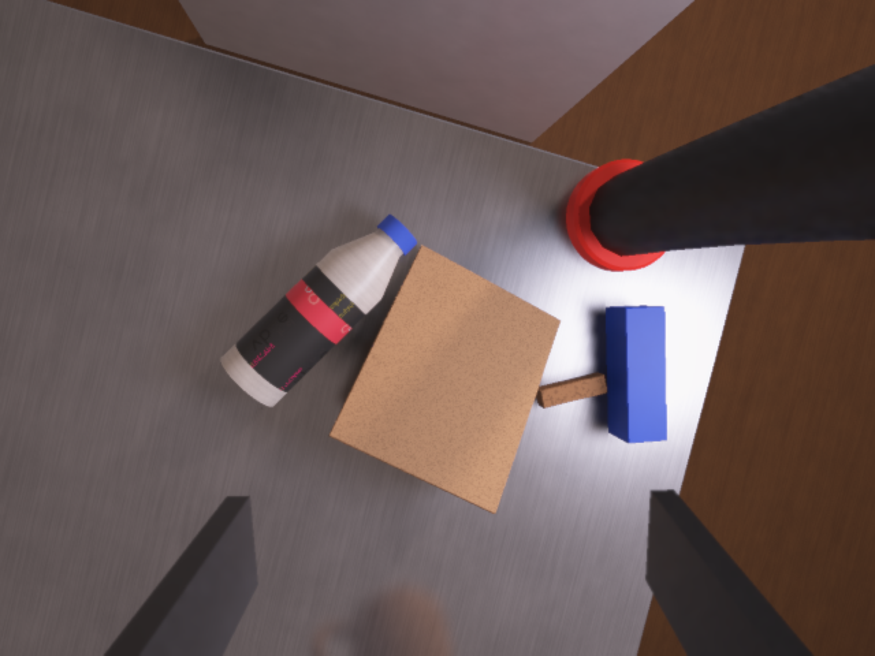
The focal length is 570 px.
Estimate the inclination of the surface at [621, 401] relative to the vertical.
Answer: Around 2 deg
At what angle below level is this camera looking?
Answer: Around 82 deg
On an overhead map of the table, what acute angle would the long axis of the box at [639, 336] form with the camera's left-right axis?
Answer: Around 88 deg
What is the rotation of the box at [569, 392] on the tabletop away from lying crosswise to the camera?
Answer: Around 12 deg
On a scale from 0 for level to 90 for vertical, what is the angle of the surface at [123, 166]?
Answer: Around 0 deg
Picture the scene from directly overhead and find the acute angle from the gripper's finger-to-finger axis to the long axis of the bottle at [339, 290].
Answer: Around 43 deg
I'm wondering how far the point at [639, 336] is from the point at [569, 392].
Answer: Around 2.8 in
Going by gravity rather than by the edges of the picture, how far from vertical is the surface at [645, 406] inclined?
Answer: Around 90 deg
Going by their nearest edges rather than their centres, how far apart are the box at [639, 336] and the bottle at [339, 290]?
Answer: Around 6.7 in
